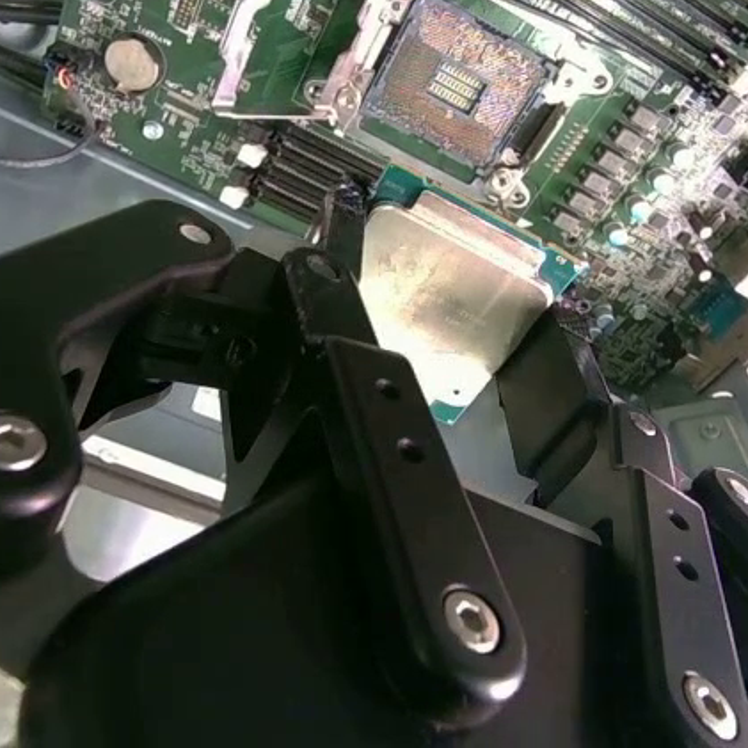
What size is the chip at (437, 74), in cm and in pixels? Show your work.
True size ≈ 5.6 cm
Edge pixels: (391, 51), (521, 116)
Apparent size = √((521 − 391)² + (116 − 51)²) = 145 px
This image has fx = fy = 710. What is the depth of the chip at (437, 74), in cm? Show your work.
Depth = focal length × true size / apparent size = 710 × 5.6 / 145 = 27.4 cm
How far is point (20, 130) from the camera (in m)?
0.27
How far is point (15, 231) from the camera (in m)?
0.23
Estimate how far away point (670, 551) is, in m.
0.09
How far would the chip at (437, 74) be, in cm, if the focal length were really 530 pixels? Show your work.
Depth = focal length × true size / apparent size = 530 × 5.6 / 145 = 20.5 cm
